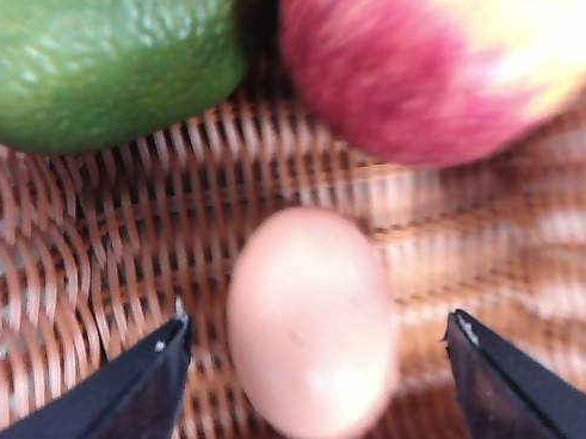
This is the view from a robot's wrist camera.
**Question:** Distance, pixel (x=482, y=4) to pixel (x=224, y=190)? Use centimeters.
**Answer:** approx. 9.4 centimeters

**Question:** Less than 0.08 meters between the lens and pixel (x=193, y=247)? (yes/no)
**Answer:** no

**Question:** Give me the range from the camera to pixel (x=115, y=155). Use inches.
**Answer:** approx. 6.4 inches

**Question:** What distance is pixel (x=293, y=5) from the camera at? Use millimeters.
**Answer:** approx. 100 millimeters

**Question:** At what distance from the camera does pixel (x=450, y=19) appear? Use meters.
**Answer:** approx. 0.088 meters

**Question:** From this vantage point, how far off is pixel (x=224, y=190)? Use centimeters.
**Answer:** approx. 16.2 centimeters

